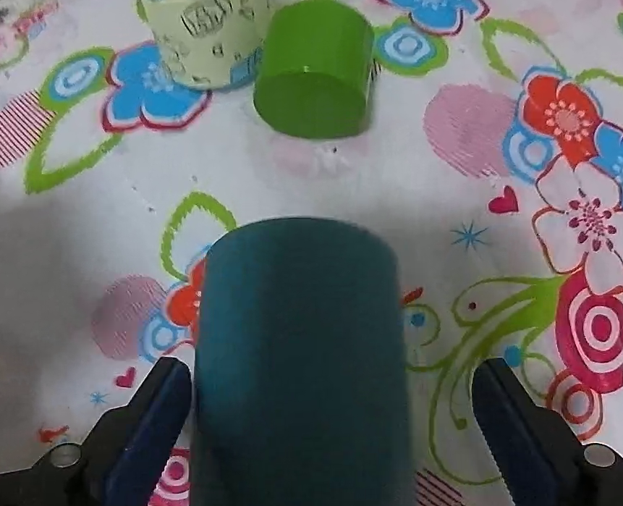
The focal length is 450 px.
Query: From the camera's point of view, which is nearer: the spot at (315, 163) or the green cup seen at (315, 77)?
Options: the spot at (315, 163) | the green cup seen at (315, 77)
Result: the green cup seen at (315, 77)
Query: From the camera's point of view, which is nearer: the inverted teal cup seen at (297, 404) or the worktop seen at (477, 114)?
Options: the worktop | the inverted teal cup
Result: the inverted teal cup
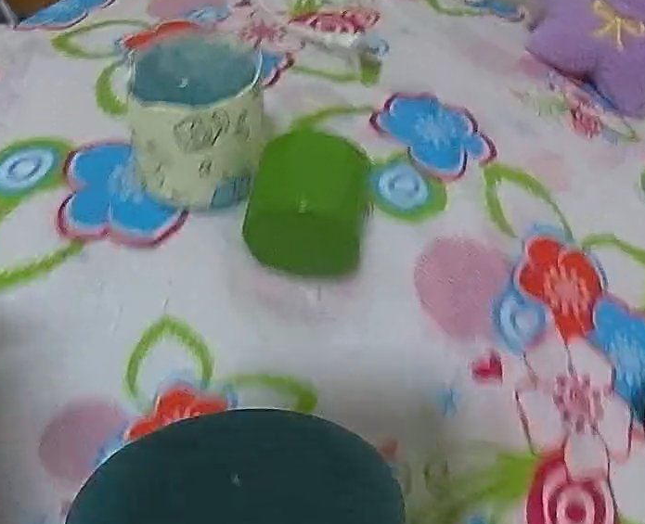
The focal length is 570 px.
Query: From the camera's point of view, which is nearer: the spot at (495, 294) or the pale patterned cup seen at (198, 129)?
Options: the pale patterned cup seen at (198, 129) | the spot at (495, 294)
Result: the pale patterned cup seen at (198, 129)
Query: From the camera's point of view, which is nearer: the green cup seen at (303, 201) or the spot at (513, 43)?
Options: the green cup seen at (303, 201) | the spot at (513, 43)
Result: the green cup seen at (303, 201)
